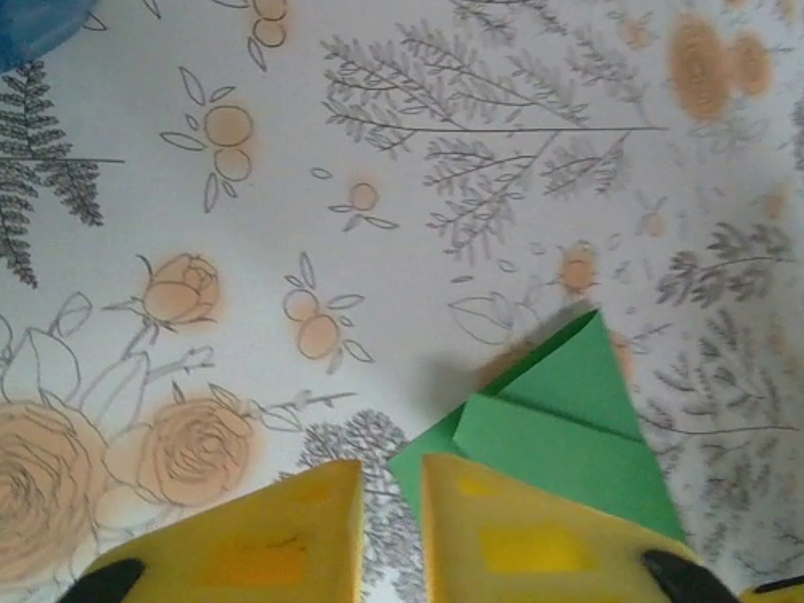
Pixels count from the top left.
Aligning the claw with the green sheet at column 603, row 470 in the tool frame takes 7.7 cm to the right and 9.3 cm down.
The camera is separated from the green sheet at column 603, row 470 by 22.2 cm.
